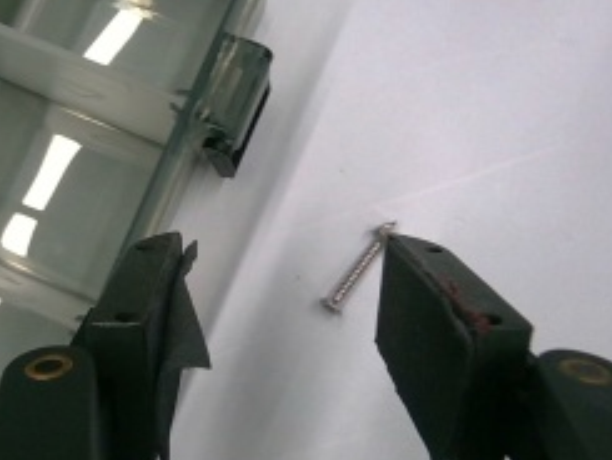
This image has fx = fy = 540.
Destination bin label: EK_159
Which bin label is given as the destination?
EK_159
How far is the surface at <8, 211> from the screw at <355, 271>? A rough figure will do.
10 centimeters
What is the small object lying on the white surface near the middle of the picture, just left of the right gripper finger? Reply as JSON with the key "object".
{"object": "screw"}
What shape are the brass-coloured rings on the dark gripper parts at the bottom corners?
Round
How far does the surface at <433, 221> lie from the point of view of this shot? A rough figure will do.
15 centimeters
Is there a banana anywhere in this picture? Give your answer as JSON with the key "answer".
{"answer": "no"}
